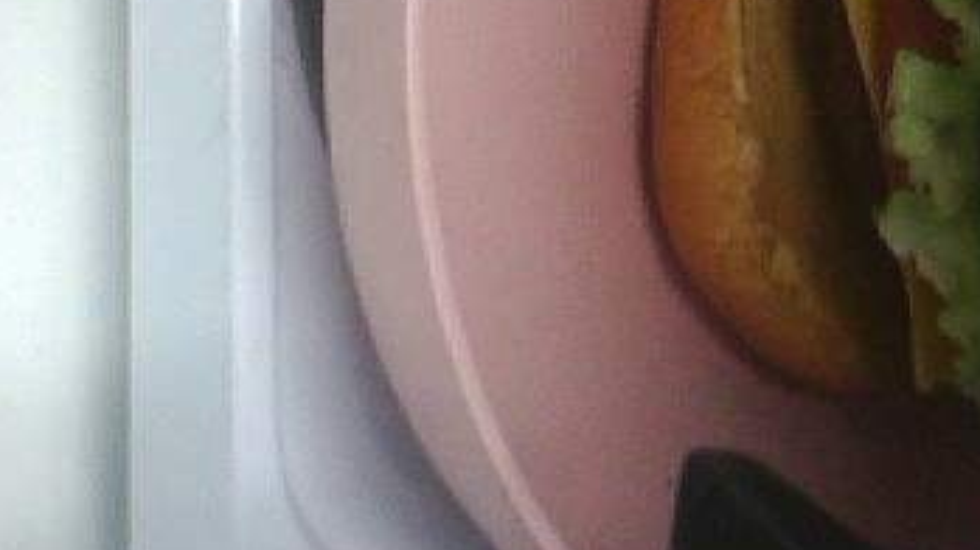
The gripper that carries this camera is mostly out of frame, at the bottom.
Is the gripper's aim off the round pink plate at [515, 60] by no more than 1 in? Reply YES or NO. NO.
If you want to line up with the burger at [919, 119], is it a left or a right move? The answer is right.
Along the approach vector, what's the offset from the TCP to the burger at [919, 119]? Roughly 8 cm ahead of the tips.
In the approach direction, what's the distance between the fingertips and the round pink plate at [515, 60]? Still 11 cm.
